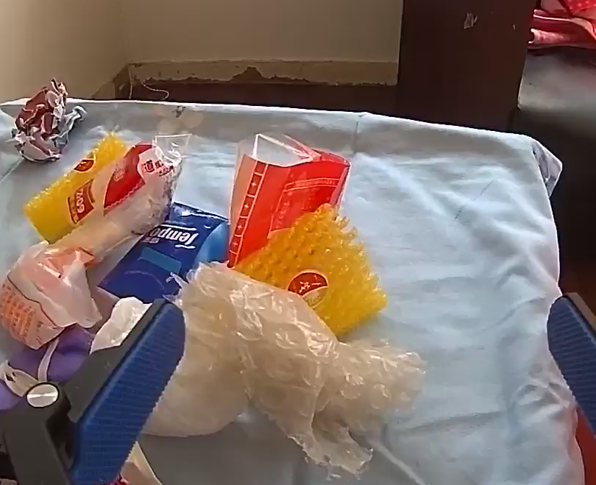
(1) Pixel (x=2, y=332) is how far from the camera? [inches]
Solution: 8.8 in from the camera.
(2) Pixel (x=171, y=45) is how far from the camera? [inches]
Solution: 53.5 in from the camera.
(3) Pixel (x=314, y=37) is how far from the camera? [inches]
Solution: 50.1 in from the camera.
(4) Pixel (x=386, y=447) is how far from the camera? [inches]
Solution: 6.9 in from the camera.
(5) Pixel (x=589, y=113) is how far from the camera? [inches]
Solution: 22.2 in from the camera.
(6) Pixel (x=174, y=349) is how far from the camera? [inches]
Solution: 4.2 in from the camera.
